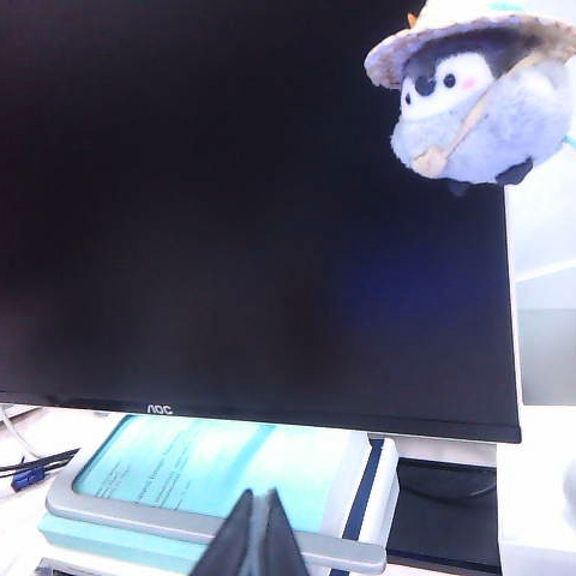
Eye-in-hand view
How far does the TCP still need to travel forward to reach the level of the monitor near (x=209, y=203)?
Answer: Roughly 22 centimeters.
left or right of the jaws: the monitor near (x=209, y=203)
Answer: The answer is left.
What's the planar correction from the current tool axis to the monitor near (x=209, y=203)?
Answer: You'd move 5 centimeters left and 4 centimeters down.
